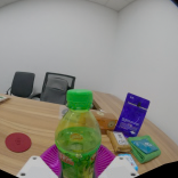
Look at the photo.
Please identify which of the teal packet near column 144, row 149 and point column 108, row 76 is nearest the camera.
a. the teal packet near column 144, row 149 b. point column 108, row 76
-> a
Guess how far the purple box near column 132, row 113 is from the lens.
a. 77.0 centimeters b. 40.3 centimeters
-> b
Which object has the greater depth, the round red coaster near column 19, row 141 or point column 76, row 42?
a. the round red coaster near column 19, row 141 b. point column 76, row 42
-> b
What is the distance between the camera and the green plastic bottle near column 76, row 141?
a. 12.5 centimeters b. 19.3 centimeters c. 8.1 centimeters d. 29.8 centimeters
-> c
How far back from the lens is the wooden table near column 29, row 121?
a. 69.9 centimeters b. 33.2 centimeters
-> b
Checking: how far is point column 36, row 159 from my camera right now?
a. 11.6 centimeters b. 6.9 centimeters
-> b
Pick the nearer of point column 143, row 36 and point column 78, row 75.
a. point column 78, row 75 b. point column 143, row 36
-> b
